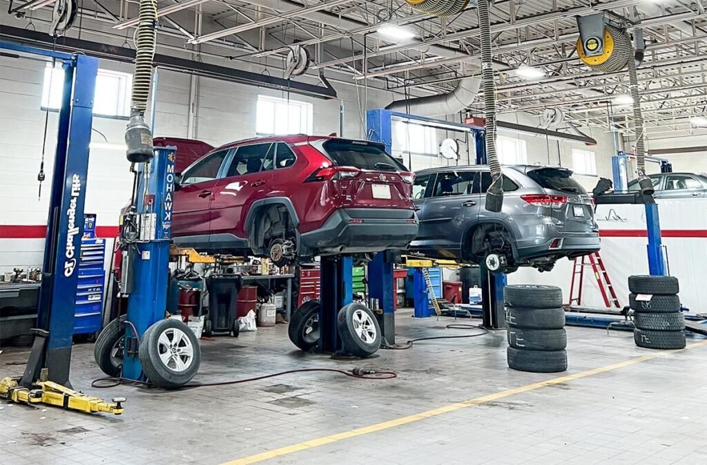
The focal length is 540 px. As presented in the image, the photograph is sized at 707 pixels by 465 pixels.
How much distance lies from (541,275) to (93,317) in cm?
973

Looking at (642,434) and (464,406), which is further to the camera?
(464,406)

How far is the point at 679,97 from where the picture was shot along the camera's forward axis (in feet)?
54.6

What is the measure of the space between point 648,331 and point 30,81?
10731 mm

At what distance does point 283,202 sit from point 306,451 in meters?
2.73

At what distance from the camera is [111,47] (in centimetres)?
945

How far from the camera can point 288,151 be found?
18.5 ft

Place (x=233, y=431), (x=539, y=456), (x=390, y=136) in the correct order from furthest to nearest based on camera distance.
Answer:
(x=390, y=136)
(x=233, y=431)
(x=539, y=456)

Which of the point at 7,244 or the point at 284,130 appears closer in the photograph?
the point at 7,244

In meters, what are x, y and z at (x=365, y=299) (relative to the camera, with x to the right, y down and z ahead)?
(0.23, 1.26, 10.20)

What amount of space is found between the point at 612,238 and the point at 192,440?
10673mm

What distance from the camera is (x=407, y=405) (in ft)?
14.8

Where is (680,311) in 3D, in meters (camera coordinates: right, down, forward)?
(4.47, 1.08, 7.40)

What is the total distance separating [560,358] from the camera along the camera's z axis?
5.90 metres

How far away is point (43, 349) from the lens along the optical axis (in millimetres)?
4602

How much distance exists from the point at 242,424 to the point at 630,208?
10471mm

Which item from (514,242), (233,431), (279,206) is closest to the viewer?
(233,431)

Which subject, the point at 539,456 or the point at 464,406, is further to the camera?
the point at 464,406

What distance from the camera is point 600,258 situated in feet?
38.4

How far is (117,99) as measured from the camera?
10570 mm

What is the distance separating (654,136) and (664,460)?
24072 mm

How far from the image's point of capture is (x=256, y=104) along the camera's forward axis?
498 inches

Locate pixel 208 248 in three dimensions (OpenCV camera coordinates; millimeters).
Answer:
(-1658, 182, 6211)
